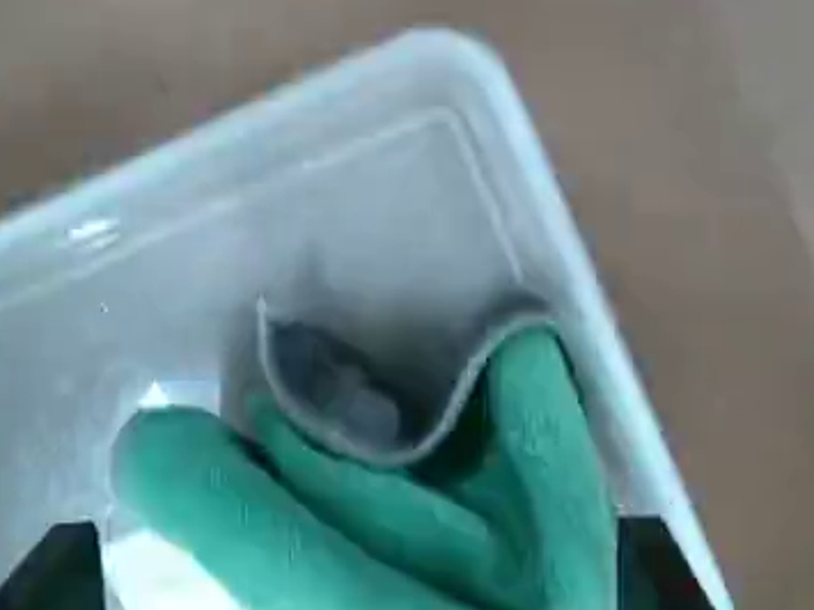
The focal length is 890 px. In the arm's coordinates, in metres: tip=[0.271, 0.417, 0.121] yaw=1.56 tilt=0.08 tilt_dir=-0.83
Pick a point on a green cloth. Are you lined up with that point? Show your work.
Green cloth: at (445, 583)
Going straight down, the gripper lands at: (410, 334)
Error right in the picture ≈ 0.012 m
Error up in the picture ≈ -0.039 m
Picture right, in the arm's axes = (cos(yaw), sin(yaw)) = (cos(1.56), sin(1.56)) = (0.011, 1.000)
Picture up, in the arm's axes = (-sin(yaw), cos(yaw)) = (-1.000, 0.011)
Move = error right * picture right + error up * picture up = 0.012 * (0.011, 1.000) + (-0.039) * (-1.000, 0.011) = (0.039, 0.012) m
Goal = tip + move = (0.271, 0.417) + (0.039, 0.012) = (0.310, 0.429) m
Distance to move = sqrt(0.039^2 + 0.012^2) = 0.041 m
Lined up (within 0.02 m)? 0.041 >= 0.02, so no
